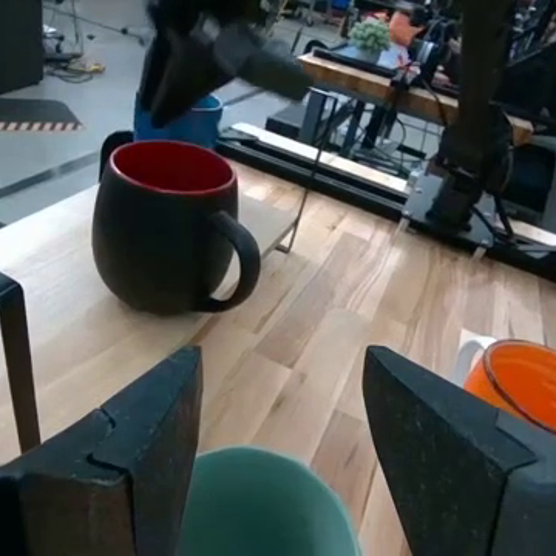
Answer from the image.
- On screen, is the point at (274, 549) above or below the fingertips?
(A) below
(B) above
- A
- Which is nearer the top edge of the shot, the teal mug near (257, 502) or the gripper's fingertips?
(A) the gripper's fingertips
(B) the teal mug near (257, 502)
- A
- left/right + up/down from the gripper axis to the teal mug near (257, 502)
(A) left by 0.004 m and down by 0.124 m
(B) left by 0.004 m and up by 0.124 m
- A
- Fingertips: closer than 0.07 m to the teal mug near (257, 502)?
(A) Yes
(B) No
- B
